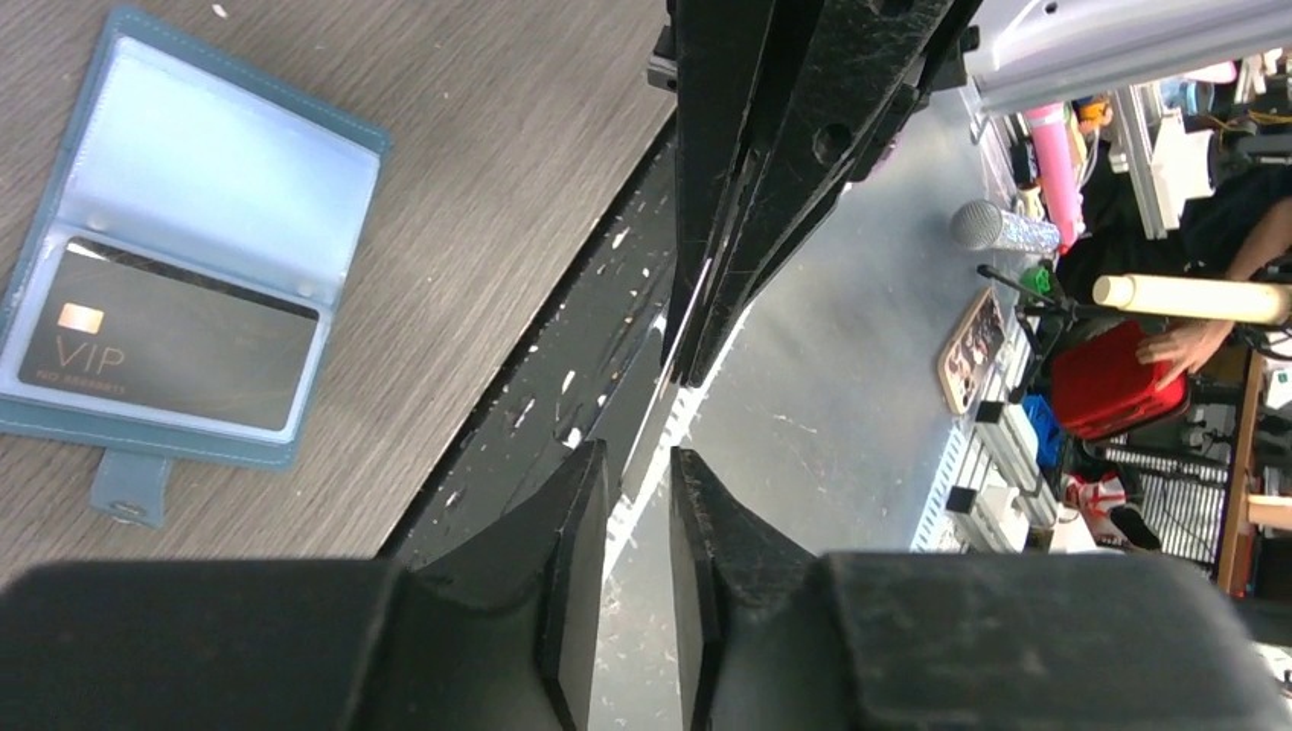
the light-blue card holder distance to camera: 25.6 cm
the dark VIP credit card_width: 5.3 cm
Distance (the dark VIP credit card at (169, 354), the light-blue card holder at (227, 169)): 7.5 cm
